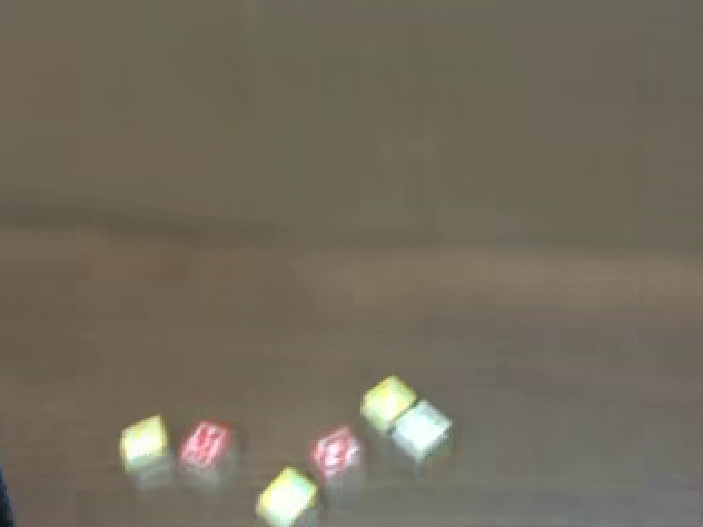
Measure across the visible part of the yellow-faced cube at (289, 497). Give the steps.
True size: about 3.9 cm
Edges: (266, 521), (308, 479)
Size in pixels = sqrt((308 - 266)^2 + (521 - 479)^2) = 59 px
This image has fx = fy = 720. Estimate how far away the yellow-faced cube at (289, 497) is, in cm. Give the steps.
Distance from the camera = focal length * true size / size in pixels = 720 * 3.9 / 59 = 47.6 cm
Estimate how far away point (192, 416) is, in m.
0.59
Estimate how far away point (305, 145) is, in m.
0.68
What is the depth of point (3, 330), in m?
0.72
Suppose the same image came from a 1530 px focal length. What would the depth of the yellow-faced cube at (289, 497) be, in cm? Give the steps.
Distance from the camera = focal length * true size / size in pixels = 1530 * 3.9 / 59 = 101.1 cm
